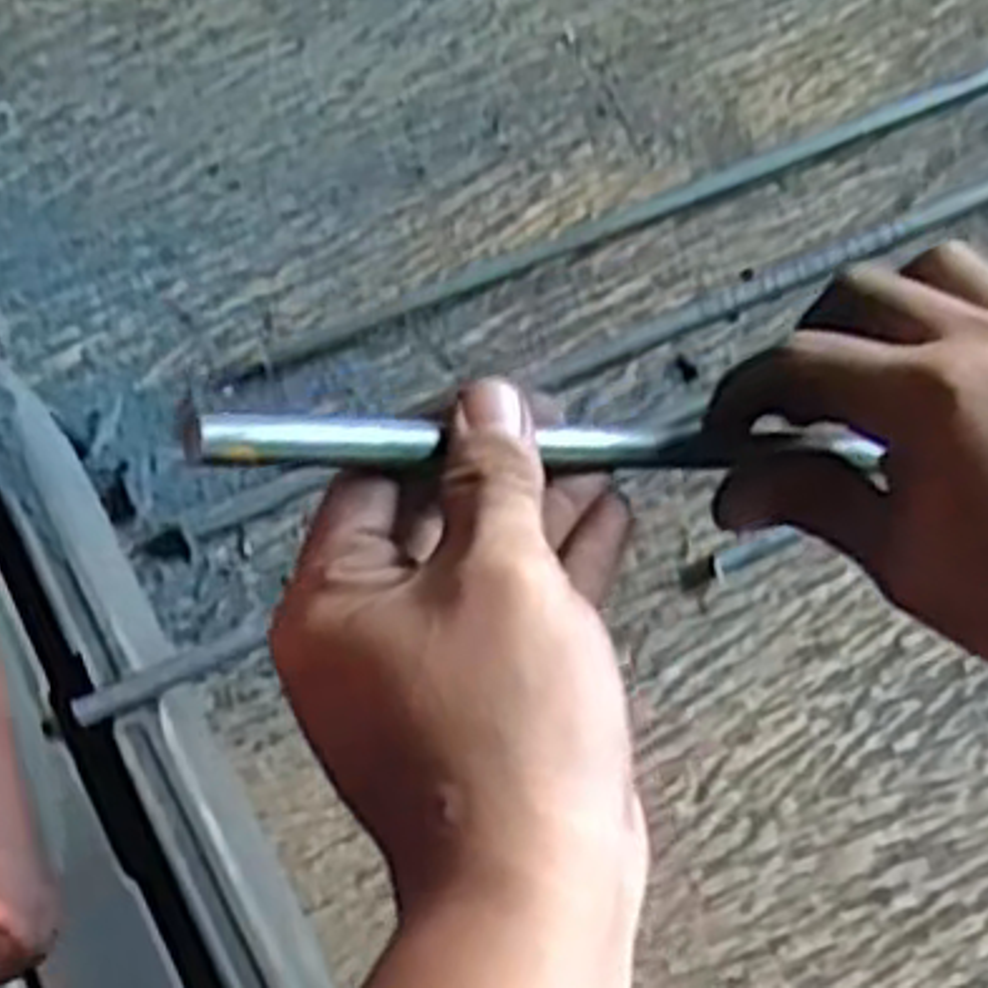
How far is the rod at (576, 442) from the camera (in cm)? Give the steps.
Endpoints: (182, 438), (882, 455)
True size ≈ 17.5 cm
Size in pixels = √((882 − 182)² + (455 − 438)²) = 700 px
Focal length ≈ 1490 px
Depth = focal length × true size ÷ size in pixels = 1490 × 17.5 ÷ 700 = 37.2 cm
